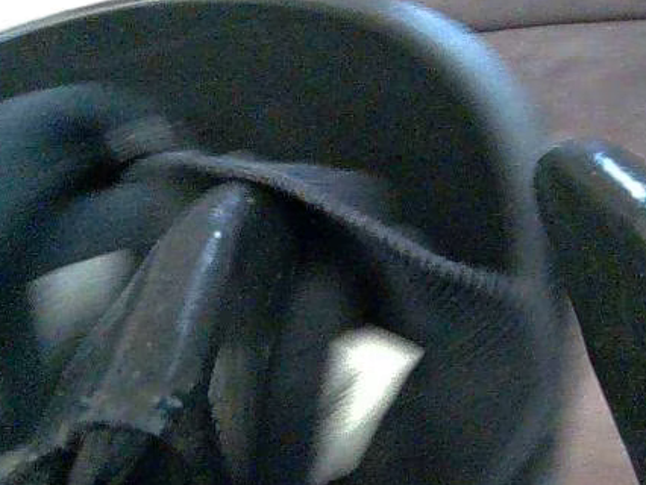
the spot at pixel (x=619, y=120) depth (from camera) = 54.6 cm
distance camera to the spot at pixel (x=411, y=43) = 18.4 cm
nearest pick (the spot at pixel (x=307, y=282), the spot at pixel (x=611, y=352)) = the spot at pixel (x=611, y=352)
